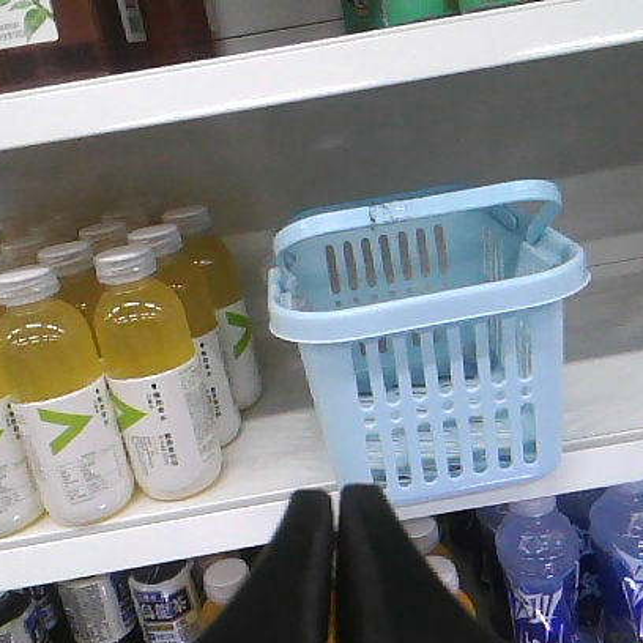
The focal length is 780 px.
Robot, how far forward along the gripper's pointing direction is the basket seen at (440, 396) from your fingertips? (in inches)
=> 13.1
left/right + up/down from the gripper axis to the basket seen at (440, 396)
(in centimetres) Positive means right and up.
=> (7.0, -13.3)
